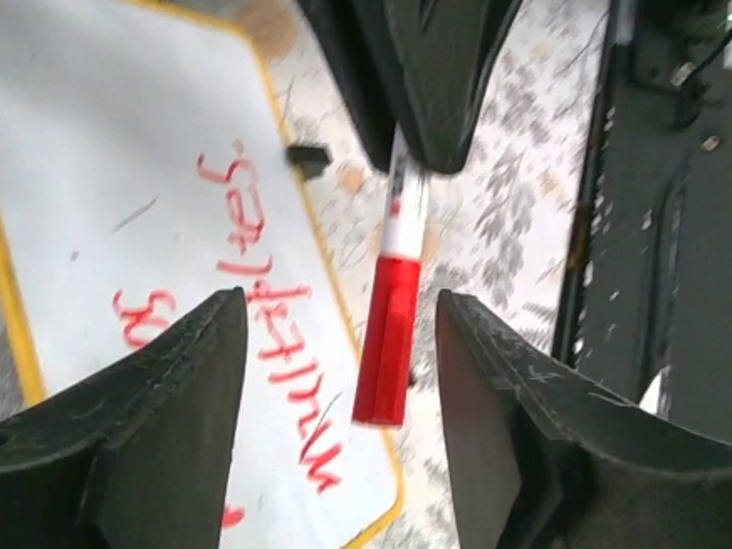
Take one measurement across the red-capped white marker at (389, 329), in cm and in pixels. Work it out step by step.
True size: about 6.2 cm
Edge pixels: (377, 424), (411, 159)
Size in the image = sqrt((411 - 377)^2 + (424 - 159)^2) = 267 px
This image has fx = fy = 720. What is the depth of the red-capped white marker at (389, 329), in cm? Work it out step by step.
Distance from the camera = focal length * true size / size in the image = 720 * 6.2 / 267 = 16.7 cm
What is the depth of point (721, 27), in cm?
53.1
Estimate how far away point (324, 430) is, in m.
0.371
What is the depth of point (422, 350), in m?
0.454
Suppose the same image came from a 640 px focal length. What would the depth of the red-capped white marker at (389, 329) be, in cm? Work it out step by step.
Distance from the camera = focal length * true size / size in the image = 640 * 6.2 / 267 = 14.9 cm
